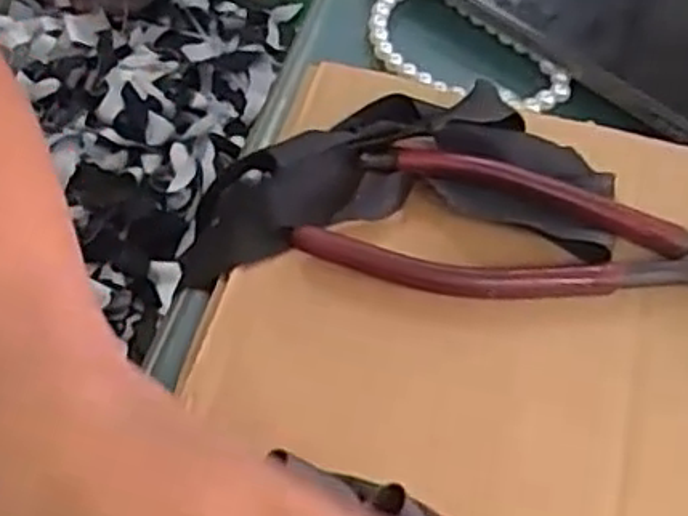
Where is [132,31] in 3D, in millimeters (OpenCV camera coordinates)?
(-317, -341, 1321)

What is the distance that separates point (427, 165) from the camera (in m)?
0.319

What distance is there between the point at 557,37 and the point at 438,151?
0.086 m

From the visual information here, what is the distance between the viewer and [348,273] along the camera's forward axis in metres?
0.305

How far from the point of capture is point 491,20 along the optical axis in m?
0.376

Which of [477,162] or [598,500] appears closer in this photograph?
[598,500]

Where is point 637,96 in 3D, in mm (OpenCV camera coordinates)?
(109, -61, 353)

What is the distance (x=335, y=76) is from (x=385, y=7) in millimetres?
47

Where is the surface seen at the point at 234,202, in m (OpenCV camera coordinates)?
(-0.039, -0.020, 0.325)

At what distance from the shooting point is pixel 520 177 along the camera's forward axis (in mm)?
318

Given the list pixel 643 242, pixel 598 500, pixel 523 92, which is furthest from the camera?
pixel 523 92

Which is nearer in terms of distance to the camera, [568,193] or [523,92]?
[568,193]

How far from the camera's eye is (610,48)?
35.8cm

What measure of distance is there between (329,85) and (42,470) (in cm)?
25.6

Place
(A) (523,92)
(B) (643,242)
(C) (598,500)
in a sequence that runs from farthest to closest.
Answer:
(A) (523,92) → (B) (643,242) → (C) (598,500)

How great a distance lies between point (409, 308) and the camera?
30.0 cm

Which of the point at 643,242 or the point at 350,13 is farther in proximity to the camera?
the point at 350,13

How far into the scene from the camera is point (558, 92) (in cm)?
36.5

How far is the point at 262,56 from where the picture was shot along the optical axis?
136.1cm

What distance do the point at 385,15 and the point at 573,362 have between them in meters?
0.164

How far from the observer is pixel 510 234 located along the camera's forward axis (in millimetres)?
317

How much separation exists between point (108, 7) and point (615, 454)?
1166 millimetres
